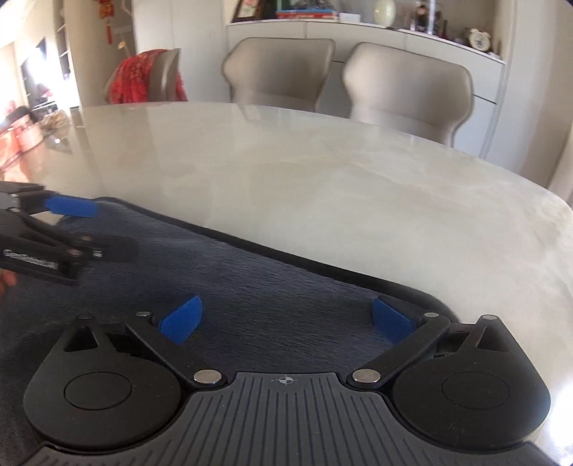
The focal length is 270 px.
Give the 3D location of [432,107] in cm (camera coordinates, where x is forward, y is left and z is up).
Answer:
(73.6, -48.8, 43.7)

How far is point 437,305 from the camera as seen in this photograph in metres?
0.145

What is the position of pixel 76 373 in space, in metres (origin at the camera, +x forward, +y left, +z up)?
(0.045, 0.054, -0.035)

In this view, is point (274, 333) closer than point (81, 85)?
Yes

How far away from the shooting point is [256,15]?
96.5cm

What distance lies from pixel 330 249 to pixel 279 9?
4.661ft

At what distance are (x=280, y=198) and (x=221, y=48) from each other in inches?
50.82

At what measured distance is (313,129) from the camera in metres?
0.367

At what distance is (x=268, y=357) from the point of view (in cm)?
12.9

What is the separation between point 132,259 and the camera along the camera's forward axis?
0.170 m

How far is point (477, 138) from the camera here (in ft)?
2.815

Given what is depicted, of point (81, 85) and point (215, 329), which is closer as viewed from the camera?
point (215, 329)

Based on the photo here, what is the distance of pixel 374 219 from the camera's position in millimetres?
219

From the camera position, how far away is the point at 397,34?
2.471ft

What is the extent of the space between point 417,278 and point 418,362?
0.399ft

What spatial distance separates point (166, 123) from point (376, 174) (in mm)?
370

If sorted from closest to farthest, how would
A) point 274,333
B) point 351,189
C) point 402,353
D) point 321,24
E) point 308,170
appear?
point 402,353
point 274,333
point 351,189
point 308,170
point 321,24

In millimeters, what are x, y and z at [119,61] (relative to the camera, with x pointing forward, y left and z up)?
(2069, 1891, 1959)

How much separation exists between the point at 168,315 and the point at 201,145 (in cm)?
29.0

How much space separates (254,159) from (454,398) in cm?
29.0

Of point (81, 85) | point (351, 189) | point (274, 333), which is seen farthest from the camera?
point (81, 85)

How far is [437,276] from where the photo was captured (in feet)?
0.572
